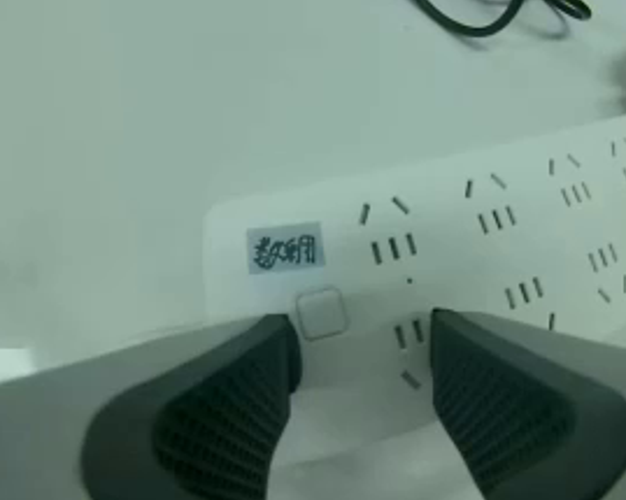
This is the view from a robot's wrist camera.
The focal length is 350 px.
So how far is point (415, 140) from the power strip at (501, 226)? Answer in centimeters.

~5.5 cm.

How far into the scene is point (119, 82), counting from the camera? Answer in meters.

~0.160 m.

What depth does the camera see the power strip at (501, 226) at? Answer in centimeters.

~12.5 cm.

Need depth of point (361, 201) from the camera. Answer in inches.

~5.0 in.

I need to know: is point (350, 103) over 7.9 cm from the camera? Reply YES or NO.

YES.

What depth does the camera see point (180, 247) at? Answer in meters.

~0.143 m.

